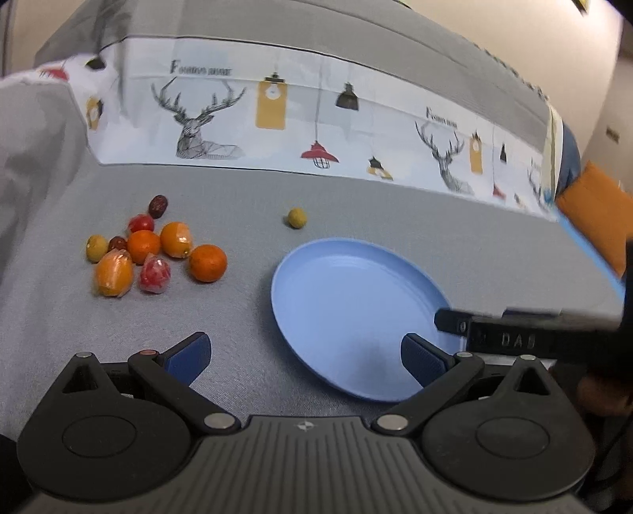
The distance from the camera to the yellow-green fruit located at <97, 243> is 9.4 inches.
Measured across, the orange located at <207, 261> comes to 1.5 inches.
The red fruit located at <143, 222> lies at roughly 10.9 inches from the camera.
